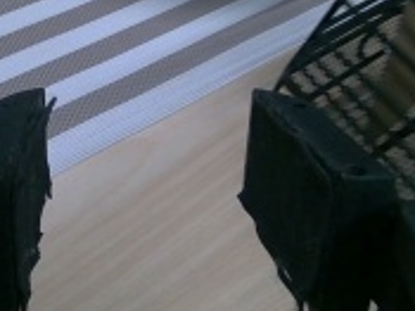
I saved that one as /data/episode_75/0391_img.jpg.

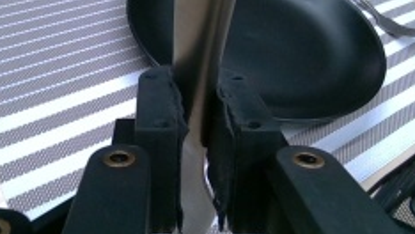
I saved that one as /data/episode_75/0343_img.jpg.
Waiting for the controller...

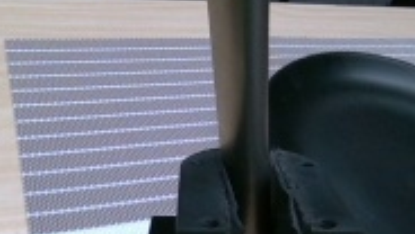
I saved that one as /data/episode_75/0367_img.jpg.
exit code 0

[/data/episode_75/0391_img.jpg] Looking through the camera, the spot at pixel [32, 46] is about 0.219 meters away.
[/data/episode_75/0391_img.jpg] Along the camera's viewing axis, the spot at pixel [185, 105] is 0.228 meters out.
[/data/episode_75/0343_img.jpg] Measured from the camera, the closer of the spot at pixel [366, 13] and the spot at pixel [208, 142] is the spot at pixel [208, 142].
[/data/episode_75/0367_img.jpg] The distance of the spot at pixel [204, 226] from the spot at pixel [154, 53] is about 0.281 meters.
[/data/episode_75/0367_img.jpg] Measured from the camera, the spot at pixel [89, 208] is 0.240 meters away.
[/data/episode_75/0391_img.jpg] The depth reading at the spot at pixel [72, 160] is 0.201 meters.
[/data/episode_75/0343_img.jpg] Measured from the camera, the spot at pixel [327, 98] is 0.295 meters away.
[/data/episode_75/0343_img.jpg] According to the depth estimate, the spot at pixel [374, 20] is 0.402 meters from the camera.
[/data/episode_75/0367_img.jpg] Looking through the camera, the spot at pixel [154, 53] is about 0.348 meters away.
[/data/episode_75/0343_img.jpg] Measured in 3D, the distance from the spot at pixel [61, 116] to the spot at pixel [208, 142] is 0.176 meters.
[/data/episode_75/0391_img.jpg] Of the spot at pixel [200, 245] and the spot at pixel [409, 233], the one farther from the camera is the spot at pixel [200, 245].
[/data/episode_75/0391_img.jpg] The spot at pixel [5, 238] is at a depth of 0.073 meters.
